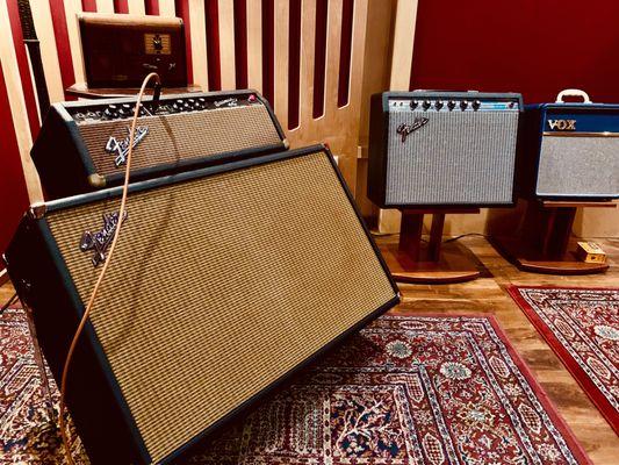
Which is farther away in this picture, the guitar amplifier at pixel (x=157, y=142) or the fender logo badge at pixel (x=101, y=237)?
The guitar amplifier is the more distant one.
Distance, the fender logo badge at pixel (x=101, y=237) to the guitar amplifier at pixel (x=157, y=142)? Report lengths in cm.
The distance is about 37.6 centimetres.
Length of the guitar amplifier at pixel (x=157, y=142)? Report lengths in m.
My estimate is 0.637 metres.
